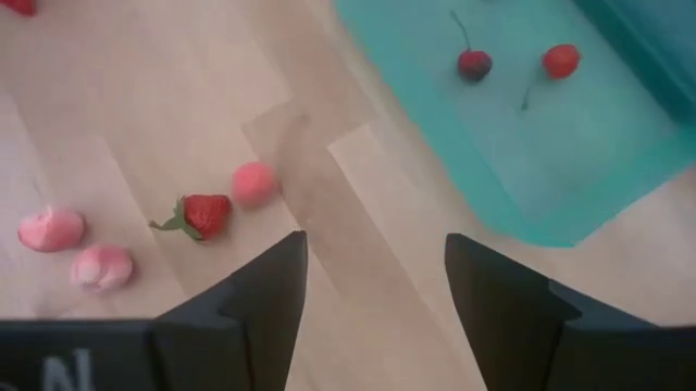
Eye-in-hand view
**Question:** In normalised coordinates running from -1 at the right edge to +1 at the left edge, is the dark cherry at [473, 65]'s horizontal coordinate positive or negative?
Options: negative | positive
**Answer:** negative

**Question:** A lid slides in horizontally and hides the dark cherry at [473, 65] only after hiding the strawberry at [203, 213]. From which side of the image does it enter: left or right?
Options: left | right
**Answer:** left

